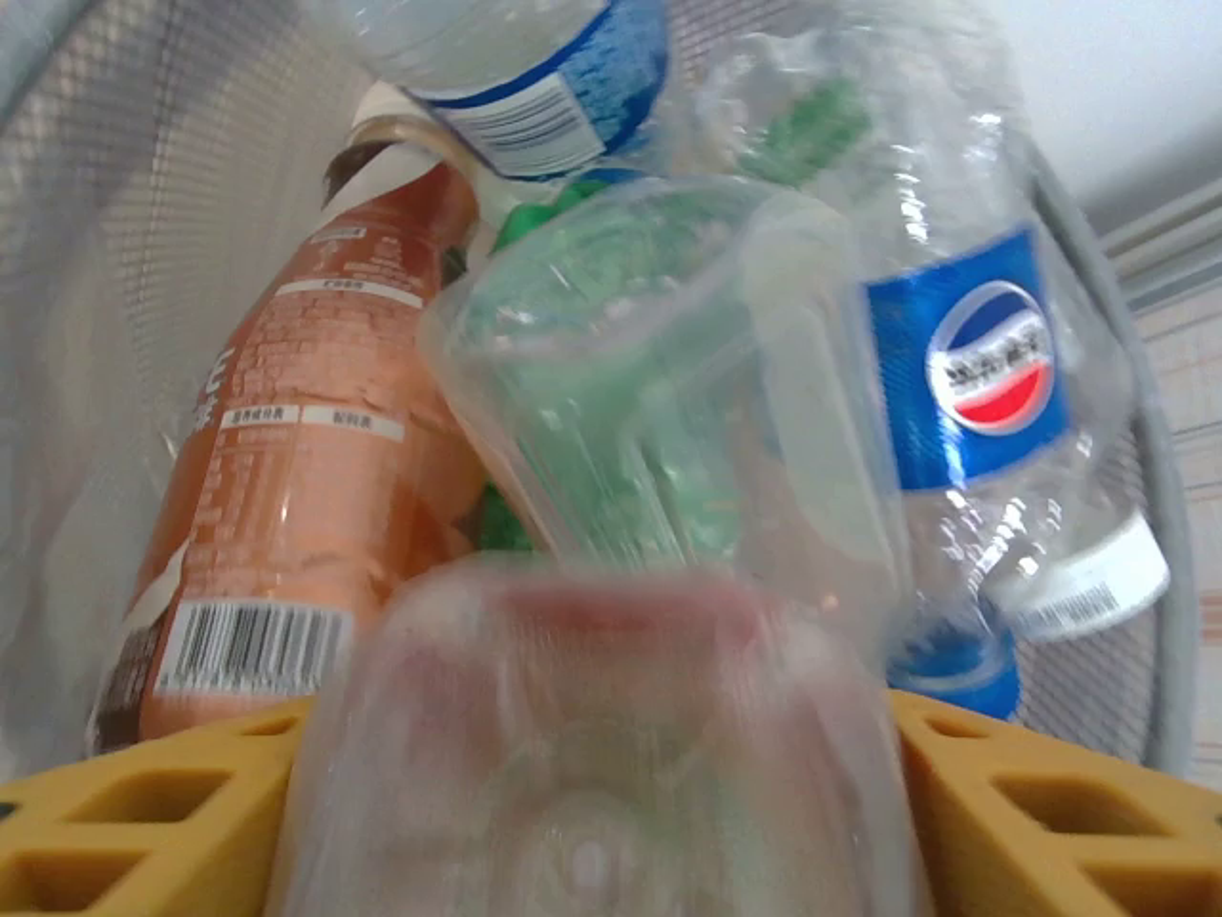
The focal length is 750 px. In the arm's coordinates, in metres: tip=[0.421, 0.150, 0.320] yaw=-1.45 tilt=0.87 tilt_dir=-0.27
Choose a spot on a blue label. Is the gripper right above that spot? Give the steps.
Blue label: pixel (955, 365)
Going straight down, the gripper lands at: (612, 725)
Gap right in the picture: about 0.068 m
Gap up in the picture: about 0.061 m
Picture right, in the arm's axes = (cos(yaw), sin(yaw)) = (cos(-1.45), sin(-1.45)) = (0.121, -0.993)
Picture up, in the arm's axes = (-sin(yaw), cos(yaw)) = (0.993, 0.121)
Move = gap right * picture right + gap up * picture up = 0.068 * (0.121, -0.993) + 0.061 * (0.993, 0.121) = (0.069, -0.060) m
Target = tip + move = (0.421, 0.150) + (0.069, -0.060) = (0.490, 0.090) m
Length of the move = sqrt(0.069^2 + (-0.060)^2) = 0.091 m
Lined up (within 0.02 m)? 0.091 >= 0.02, so no
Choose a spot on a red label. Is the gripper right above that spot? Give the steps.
Red label: pixel (627, 606)
Going straight down, the gripper lands at: (612, 725)
Gap right in the picture: about -0.010 m
Gap up in the picture: about 0.011 m
Picture right, in the arm's axes = (cos(yaw), sin(yaw)) = (cos(-1.45), sin(-1.45)) = (0.121, -0.993)
Picture up, in the arm's axes = (-sin(yaw), cos(yaw)) = (0.993, 0.121)
Move = gap right * picture right + gap up * picture up = -0.010 * (0.121, -0.993) + 0.011 * (0.993, 0.121) = (0.010, 0.011) m
Target = tip + move = (0.421, 0.150) + (0.010, 0.011) = (0.431, 0.161) m
Length of the move = sqrt(0.010^2 + 0.011^2) = 0.015 m
Lined up (within 0.02 m)? 0.015 < 0.02, so yes
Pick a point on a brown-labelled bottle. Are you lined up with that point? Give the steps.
Brown-labelled bottle: pixel (289, 518)
Going straight down, the gripper lands at: (612, 725)
Gap right in the picture: about -0.041 m
Gap up in the picture: about 0.031 m
Picture right, in the arm's axes = (cos(yaw), sin(yaw)) = (cos(-1.45), sin(-1.45)) = (0.121, -0.993)
Picture up, in the arm's axes = (-sin(yaw), cos(yaw)) = (0.993, 0.121)
Move = gap right * picture right + gap up * picture up = -0.041 * (0.121, -0.993) + 0.031 * (0.993, 0.121) = (0.026, 0.044) m
Target = tip + move = (0.421, 0.150) + (0.026, 0.044) = (0.447, 0.194) m
Length of the move = sqrt(0.026^2 + 0.044^2) = 0.051 m
Lined up (within 0.02 m)? 0.051 >= 0.02, so no
